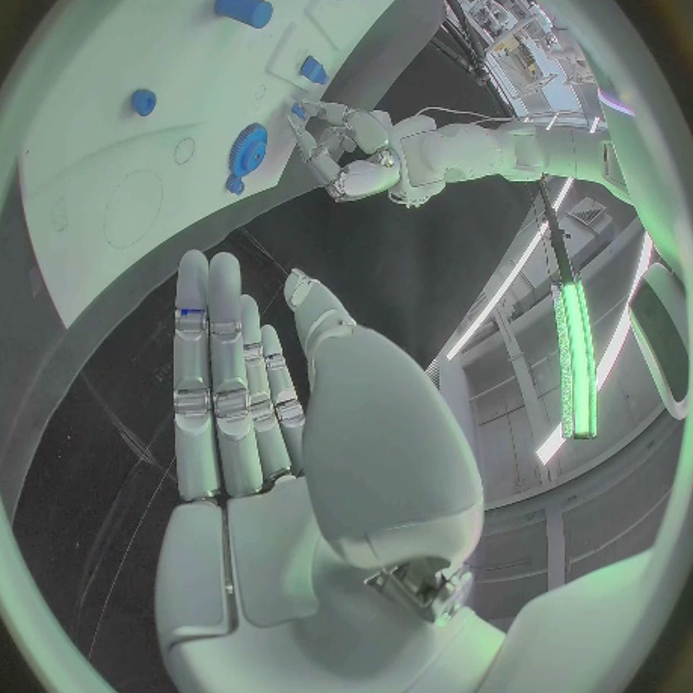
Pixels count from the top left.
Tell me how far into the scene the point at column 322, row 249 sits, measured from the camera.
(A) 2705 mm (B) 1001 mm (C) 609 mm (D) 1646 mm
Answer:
B
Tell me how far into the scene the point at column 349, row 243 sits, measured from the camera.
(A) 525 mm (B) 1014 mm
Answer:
B
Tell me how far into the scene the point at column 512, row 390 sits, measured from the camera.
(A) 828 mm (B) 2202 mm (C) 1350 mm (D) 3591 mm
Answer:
B
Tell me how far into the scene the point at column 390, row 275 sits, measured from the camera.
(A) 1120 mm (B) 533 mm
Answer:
A
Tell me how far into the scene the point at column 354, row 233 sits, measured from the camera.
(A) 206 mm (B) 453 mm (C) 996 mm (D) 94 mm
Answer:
C
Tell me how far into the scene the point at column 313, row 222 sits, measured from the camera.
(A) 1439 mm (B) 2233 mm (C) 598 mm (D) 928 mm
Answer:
D
